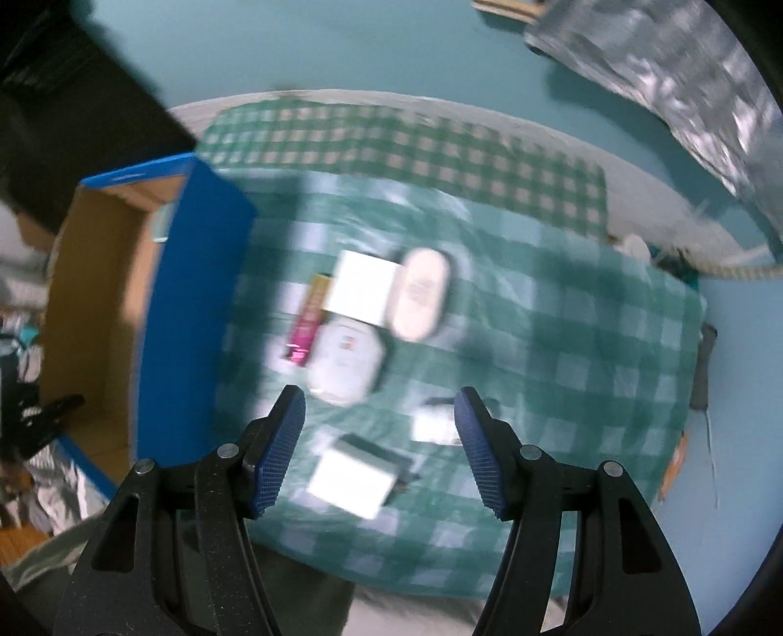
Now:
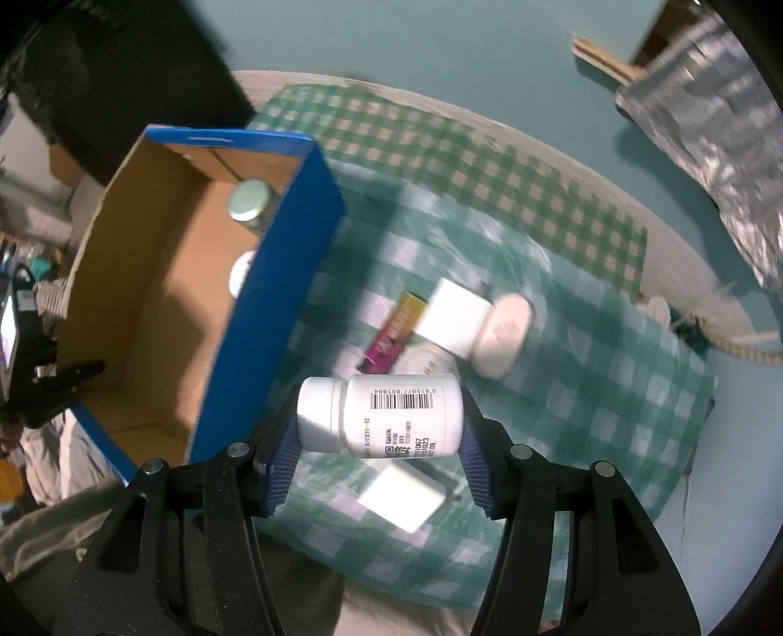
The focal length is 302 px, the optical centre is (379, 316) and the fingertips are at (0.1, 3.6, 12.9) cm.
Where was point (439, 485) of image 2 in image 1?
[389, 464]
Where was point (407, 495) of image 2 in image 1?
[357, 478]
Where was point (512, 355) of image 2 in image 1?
[434, 312]
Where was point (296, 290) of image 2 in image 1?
[216, 295]
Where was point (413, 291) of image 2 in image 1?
[326, 272]
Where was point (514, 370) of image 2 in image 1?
[440, 328]
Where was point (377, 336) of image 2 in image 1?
[295, 322]
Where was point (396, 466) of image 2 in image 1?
[336, 449]
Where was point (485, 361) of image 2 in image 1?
[403, 325]
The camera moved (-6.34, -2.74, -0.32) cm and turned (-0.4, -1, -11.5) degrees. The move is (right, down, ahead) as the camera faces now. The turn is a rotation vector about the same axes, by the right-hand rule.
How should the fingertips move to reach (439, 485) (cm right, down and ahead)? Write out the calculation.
In image 1: (389, 464)
Lens distortion: too large to triangulate
Depth ≈ 22.7 cm
Right of the camera ≈ 5.2 cm
Down from the camera ≈ 14.6 cm
Offset = (right, down, depth) − fingertips = (5.2, 14.6, 22.7) − (0.1, 3.6, 12.9) = (5.1, 11.0, 9.8) cm
Would closing now pinch that exact spot? no
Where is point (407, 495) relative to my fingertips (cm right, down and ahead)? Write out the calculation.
In image 1: (357, 478)
Lens distortion: too large to triangulate
Depth ≈ 21.3 cm
Right of the camera ≈ 2.3 cm
Down from the camera ≈ 14.5 cm
Offset = (right, down, depth) − fingertips = (2.3, 14.5, 21.3) − (0.1, 3.6, 12.9) = (2.2, 10.9, 8.4) cm
Would closing now pinch that exact spot? no
